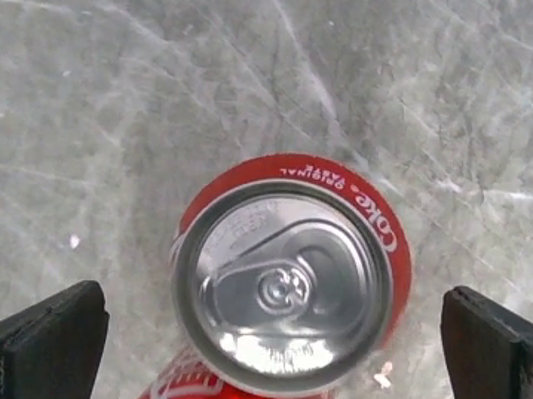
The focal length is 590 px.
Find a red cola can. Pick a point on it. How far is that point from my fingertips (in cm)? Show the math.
Where the fingertips would meet: pixel (284, 293), depth ≈ 14.9 cm
Red cola can: pixel (290, 257), depth ≈ 14.1 cm
Ahead = object depth - fingertip depth = 14.1 - 14.9 = -0.8 cm
Right of the fingertips ≈ 0.2 cm
Down from the fingertips ≈ -1.0 cm
Distance = √(ahead² + right² + down²) = √((-0.8)² + 0.2² + (-1.0)²) = 1.3 cm
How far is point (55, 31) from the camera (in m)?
0.26
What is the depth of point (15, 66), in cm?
25.9
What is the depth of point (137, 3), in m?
0.25
